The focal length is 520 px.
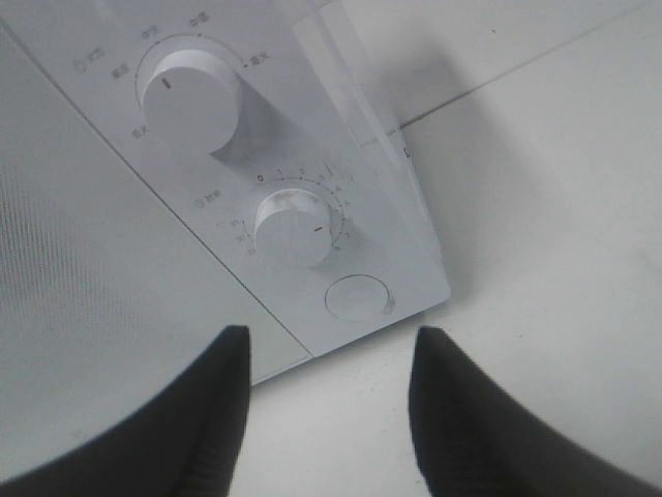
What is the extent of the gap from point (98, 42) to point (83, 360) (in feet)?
0.599

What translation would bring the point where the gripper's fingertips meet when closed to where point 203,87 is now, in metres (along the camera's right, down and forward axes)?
(-0.053, -0.092, 0.078)

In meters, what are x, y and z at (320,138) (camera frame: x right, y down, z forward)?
(-0.005, -0.040, 0.224)

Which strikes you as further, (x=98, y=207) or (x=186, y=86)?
(x=98, y=207)

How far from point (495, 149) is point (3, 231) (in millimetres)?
314

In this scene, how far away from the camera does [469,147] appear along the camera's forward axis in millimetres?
401

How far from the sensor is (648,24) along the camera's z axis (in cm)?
40.1

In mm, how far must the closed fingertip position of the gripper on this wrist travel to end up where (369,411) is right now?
179

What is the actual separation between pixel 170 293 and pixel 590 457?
237 millimetres

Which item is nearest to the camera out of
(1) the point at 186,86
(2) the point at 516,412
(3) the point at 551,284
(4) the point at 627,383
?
(2) the point at 516,412

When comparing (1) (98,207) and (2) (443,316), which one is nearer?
(1) (98,207)

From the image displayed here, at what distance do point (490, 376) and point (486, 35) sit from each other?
49.2 centimetres

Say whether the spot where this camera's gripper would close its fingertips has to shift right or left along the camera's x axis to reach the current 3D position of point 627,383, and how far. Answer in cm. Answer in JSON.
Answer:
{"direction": "right", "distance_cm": 12.1}

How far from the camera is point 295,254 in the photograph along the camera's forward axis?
0.796 feet

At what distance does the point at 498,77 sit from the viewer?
455 mm

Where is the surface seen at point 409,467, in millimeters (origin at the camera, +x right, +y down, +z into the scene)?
(37, 114, 251)

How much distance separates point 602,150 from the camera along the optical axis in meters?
0.327

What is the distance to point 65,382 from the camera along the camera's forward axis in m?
0.303

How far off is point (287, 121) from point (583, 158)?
0.211m

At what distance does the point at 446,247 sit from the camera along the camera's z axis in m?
0.337

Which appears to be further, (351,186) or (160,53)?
(351,186)

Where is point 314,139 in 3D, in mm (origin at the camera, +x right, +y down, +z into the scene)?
(-7, -39, 224)

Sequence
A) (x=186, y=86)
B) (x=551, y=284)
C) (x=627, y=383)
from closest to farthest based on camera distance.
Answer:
(x=186, y=86) → (x=627, y=383) → (x=551, y=284)

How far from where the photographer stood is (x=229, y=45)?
200 millimetres

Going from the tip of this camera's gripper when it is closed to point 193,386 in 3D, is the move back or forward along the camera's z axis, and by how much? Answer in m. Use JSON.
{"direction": "back", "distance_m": 0.025}

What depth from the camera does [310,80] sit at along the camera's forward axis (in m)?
0.210

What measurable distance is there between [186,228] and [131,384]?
123 millimetres
